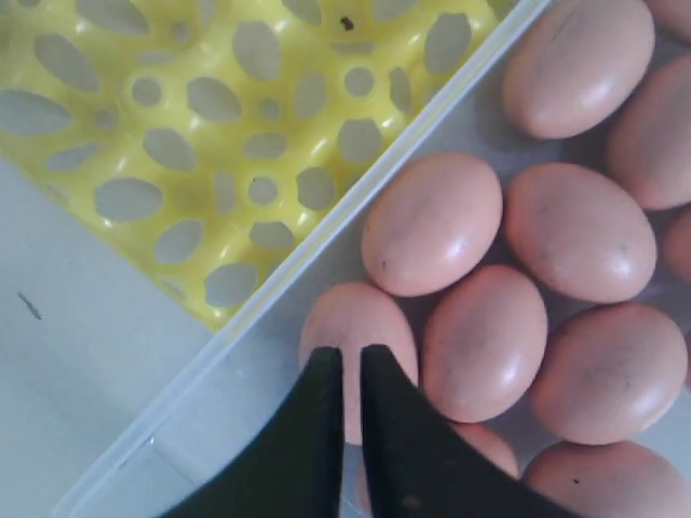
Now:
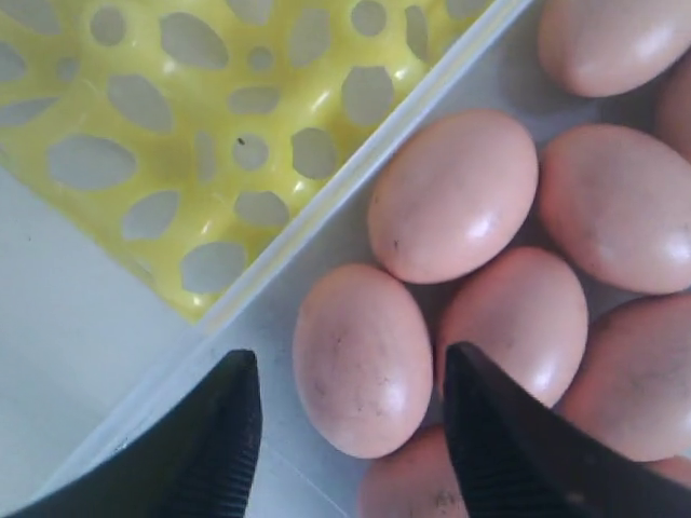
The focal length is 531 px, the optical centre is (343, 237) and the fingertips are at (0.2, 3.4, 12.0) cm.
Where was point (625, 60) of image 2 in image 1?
[574, 110]
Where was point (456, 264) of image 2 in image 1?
[434, 280]
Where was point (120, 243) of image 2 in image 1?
[153, 265]
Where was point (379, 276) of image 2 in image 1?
[371, 291]
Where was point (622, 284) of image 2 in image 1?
[576, 295]
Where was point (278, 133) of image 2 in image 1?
[285, 174]
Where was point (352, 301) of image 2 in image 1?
[348, 312]
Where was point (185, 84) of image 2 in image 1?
[207, 134]
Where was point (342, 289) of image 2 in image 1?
[340, 303]
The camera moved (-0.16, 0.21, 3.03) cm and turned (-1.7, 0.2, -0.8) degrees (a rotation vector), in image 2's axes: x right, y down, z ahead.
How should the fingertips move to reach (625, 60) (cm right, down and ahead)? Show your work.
Same point in image 1: (574, 110)
Lens distortion: small
Without the rotation = (574, 110) rotated by (1.7, -0.2, 0.8) degrees = (575, 97)
Disparity in x = 575 - 625 = -50 px
Pixels from centre = 575 - 343 = 232 px
Depth = (focal length × move right - pixels from centre × move ahead) / disparity = (531 × (-0.16) - 232 × 3.03) / (-50) = (-84.96 - 702.96) / (-50) = -787.92 / (-50) = 15.8 cm
Right of the camera = (x - centre x) × depth / focal length = (625 - 343) × 15.8 / 531 = 8.4 cm
Down from the camera = (y - centre y) × depth / focal length = (60 - 237) × 15.8 / 531 = -5.3 cm
From the fingertips = (right, down, depth) - fingertips = (8.4, -5.3, 15.8) - (0.2, 3.4, 12.0) = (8.2, -8.7, 3.8) cm
Between the fingers? no
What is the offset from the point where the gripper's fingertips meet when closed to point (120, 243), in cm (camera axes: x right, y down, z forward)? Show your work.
Same point in image 1: (153, 265)
Lens distortion: small
Without the rotation = (153, 265) rotated by (1.7, -0.2, 0.8) degrees = (151, 247)
Disparity in x = 151 - 120 = 31 px
Pixels from centre = 151 - 343 = -192 px
Depth = (focal length × move right - pixels from centre × move ahead) / disparity = (531 × (-0.16) - (-192) × 3.03) / 31 = (-84.96 - (-581.76)) / 31 = 496.8 / 31 = 16.0 cm
Right of the camera = (x - centre x) × depth / focal length = (120 - 343) × 16.0 / 531 = -6.7 cm
Down from the camera = (y - centre y) × depth / focal length = (243 - 237) × 16.0 / 531 = 0.2 cm
From the fingertips = (right, down, depth) - fingertips = (-6.7, 0.2, 16.0) - (0.2, 3.4, 12.0) = (-6.9, -3.2, 4.0) cm
Between the fingers? no
